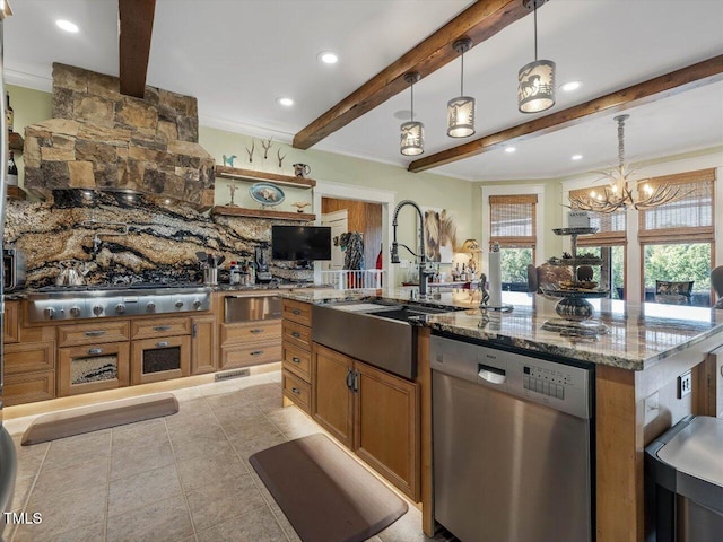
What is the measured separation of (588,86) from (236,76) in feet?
11.2

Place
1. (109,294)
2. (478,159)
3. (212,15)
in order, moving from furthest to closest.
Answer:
(478,159) → (109,294) → (212,15)

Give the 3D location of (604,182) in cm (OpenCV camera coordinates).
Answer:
(422, -154, 621)

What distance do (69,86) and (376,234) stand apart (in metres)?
5.35

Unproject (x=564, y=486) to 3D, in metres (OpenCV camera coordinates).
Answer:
(0.62, 0.66, 1.09)

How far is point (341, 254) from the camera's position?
6.59m

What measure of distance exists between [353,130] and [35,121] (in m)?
3.26

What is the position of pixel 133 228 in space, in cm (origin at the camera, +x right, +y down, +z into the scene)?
(-238, -44, 375)

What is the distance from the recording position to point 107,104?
3.37 m

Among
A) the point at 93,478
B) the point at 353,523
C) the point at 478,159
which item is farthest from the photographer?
the point at 478,159

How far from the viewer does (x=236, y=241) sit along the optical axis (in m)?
4.36

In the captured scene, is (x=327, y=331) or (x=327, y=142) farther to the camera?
(x=327, y=142)

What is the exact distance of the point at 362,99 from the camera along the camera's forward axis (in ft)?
11.3

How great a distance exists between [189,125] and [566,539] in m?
4.34

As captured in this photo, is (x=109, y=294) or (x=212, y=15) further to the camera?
(x=109, y=294)

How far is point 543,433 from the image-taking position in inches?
44.8

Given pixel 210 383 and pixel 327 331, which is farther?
pixel 210 383

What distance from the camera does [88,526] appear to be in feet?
5.46

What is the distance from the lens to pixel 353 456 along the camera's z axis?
2240 mm

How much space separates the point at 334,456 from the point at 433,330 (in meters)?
1.25

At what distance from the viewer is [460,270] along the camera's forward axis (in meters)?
6.76

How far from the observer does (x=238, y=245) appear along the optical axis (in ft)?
14.4

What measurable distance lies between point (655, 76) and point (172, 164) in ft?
15.3
